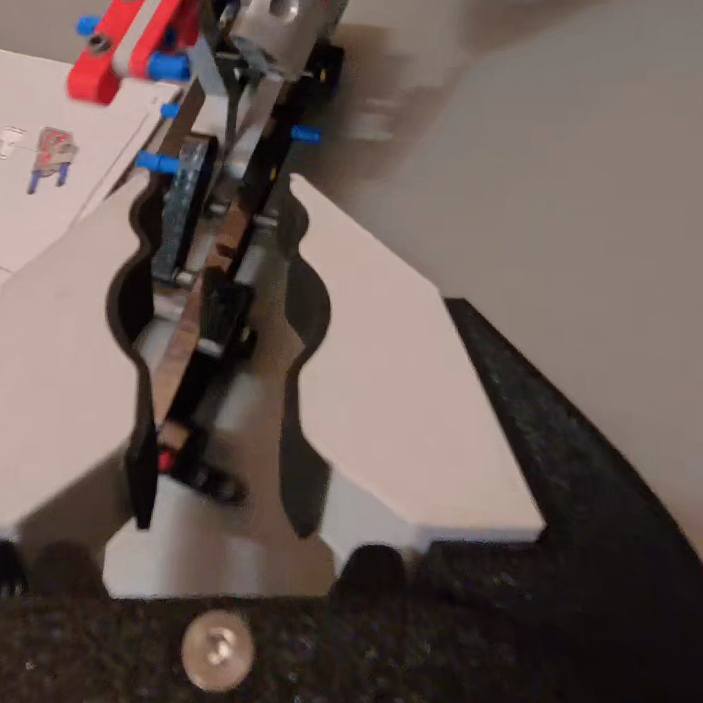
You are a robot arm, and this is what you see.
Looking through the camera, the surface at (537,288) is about 18.5 cm away.
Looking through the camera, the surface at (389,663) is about 5.7 cm away.
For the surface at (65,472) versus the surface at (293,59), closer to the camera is the surface at (65,472).
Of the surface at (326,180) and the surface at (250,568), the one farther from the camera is the surface at (326,180).
